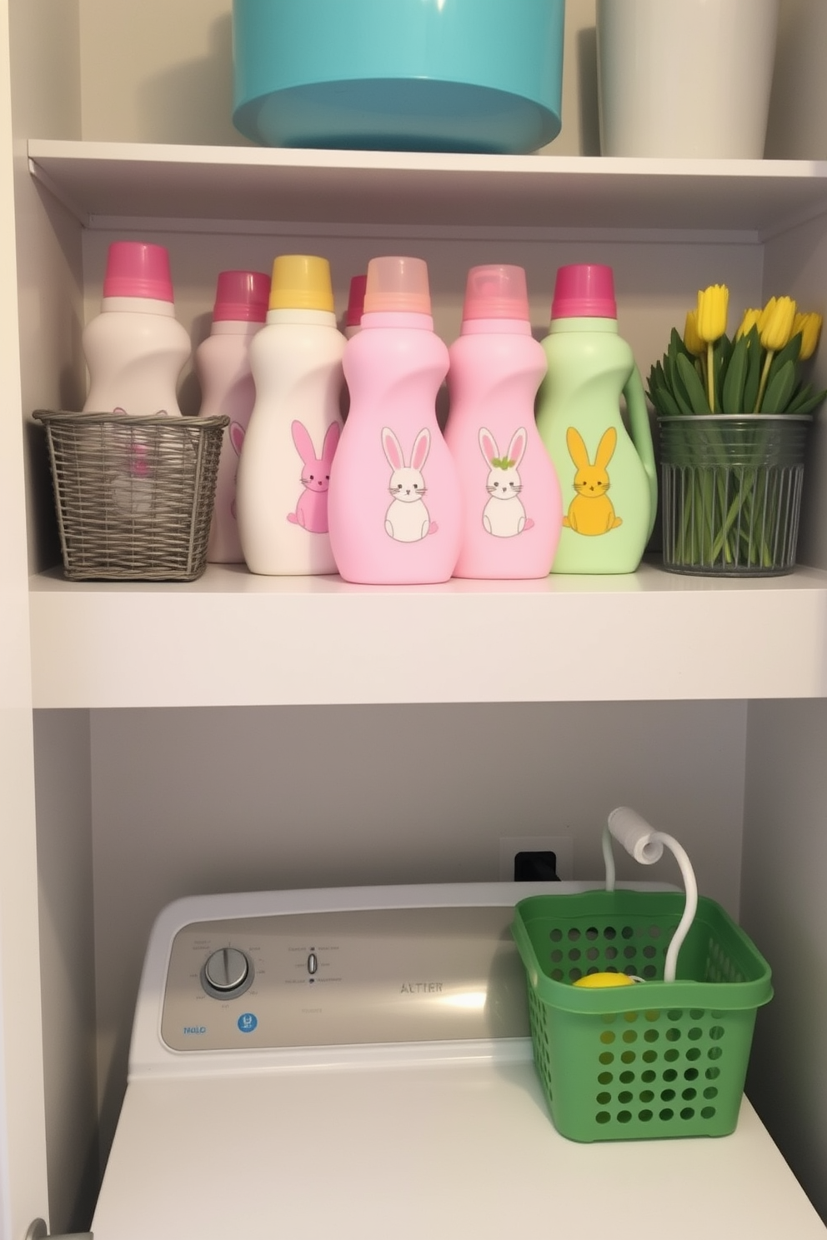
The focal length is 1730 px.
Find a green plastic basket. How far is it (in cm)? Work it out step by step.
Pixel: (639, 1024)
Opposite edges: (572, 896), (708, 1136)
Size in the image = sqrt((708 - 572)^2 + (1136 - 896)^2) = 276 px
True size: about 25.9 cm
Depth = focal length * true size / size in the image = 1730 * 25.9 / 276 = 162.3 cm
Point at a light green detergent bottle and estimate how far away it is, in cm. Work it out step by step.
Pixel: (597, 427)
Opposite edges: (579, 263), (611, 571)
Size in the image = sqrt((611 - 579)^2 + (571 - 263)^2) = 310 px
True size: about 29.9 cm
Depth = focal length * true size / size in the image = 1730 * 29.9 / 310 = 166.9 cm
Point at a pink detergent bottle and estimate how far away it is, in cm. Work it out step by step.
Pixel: (394, 440)
Opposite edges: (394, 257), (394, 584)
Size in the image = 584 - 257 = 327 px
True size: about 29.9 cm
Depth = focal length * true size / size in the image = 1730 * 29.9 / 327 = 158.2 cm
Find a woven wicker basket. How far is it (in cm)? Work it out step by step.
Pixel: (132, 493)
Opposite edges: (81, 414), (190, 581)
Size in the image = sqrt((190 - 81)^2 + (581 - 414)^2) = 199 px
True size: about 17.7 cm
Depth = focal length * true size / size in the image = 1730 * 17.7 / 199 = 153.9 cm
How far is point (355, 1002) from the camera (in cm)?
173.1
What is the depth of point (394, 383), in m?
1.568
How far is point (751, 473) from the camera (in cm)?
161.8
